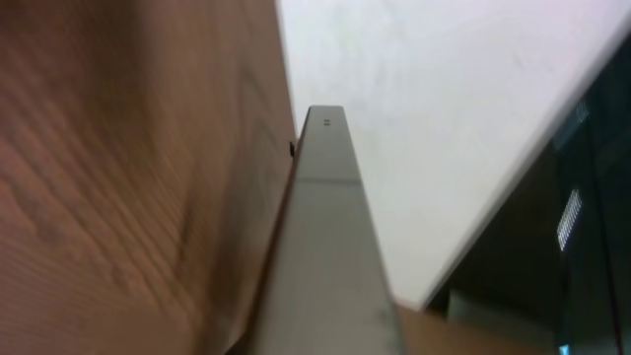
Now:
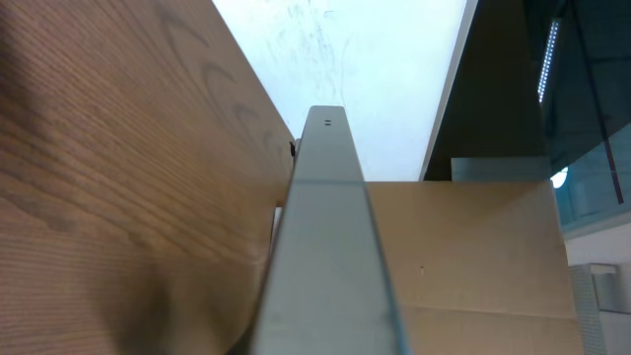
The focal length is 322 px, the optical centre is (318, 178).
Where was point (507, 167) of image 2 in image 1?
[508, 326]
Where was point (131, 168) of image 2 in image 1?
[145, 192]
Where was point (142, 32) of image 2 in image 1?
[218, 72]
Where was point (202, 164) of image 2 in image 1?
[213, 213]
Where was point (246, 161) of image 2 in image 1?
[254, 225]
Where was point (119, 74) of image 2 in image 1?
[180, 100]
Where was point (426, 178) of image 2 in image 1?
[420, 307]
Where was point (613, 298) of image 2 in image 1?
out of view
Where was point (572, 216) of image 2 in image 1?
out of view
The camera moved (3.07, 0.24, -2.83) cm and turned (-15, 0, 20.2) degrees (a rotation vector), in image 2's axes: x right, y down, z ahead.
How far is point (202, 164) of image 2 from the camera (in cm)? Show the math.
Match in image 1: (213, 213)
Lens distortion: small
With the camera's turn undone = (213, 213) rotated by (15, 0, -20.2) degrees = (218, 164)
Disparity in x = 218 - 202 = 16 px
Pixels from centre = 218 - 318 = -100 px
Depth = (focal length · move right - pixels from centre · move ahead) / disparity = (322 · 3.07 - (-100) · (-2.83)) / 16 = (988.54 - 283) / 16 = 705.54 / 16 = 44.1 cm
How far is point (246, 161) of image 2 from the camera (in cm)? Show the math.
Match in image 1: (254, 225)
Lens distortion: small
With the camera's turn undone = (254, 225) rotated by (15, 0, -20.2) degrees = (260, 161)
Disparity in x = 260 - 246 = 14 px
Pixels from centre = 260 - 318 = -58 px
Depth = (focal length · move right - pixels from centre · move ahead) / disparity = (322 · 3.07 - (-58) · (-2.83)) / 14 = (988.54 - 164.14) / 14 = 824.4 / 14 = 58.9 cm
